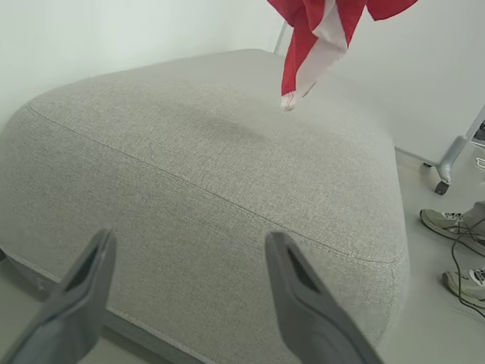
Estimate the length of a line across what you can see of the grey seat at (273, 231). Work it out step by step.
Physical span ≈ 52.0 cm
Endpoints: (32, 99), (403, 303)
Apparent span = √((403 - 32)² + (303 - 99)²) = 423 px
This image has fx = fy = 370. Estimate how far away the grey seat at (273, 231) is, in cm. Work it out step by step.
Distance from the camera = focal length × physical span / apparent span = 370 × 52.0 / 423 = 45.5 cm
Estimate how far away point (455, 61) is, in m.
1.626
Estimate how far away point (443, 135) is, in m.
1.813
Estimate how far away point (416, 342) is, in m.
0.814
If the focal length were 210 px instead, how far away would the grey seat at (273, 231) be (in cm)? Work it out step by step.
Distance from the camera = focal length × physical span / apparent span = 210 × 52.0 / 423 = 25.8 cm
